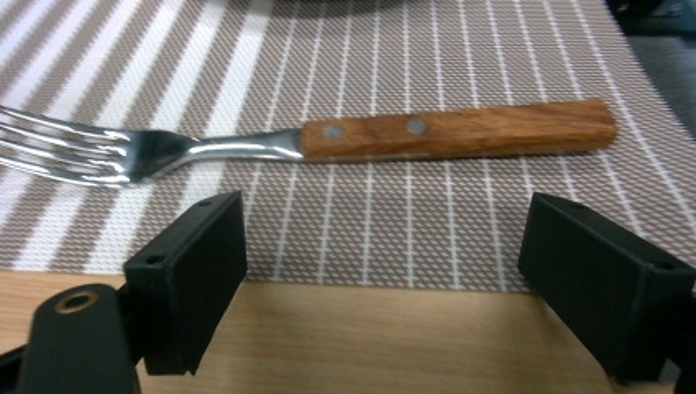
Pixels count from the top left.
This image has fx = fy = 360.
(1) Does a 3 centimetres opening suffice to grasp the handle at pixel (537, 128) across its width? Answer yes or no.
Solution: Yes.
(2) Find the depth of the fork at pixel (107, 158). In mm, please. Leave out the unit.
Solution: 124
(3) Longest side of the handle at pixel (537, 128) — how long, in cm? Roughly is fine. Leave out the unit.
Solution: 9
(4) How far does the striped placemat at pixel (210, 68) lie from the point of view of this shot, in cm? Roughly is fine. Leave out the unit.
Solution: 15
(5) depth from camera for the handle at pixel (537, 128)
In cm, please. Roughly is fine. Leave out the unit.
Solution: 11
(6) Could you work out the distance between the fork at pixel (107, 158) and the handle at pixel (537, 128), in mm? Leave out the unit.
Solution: 143
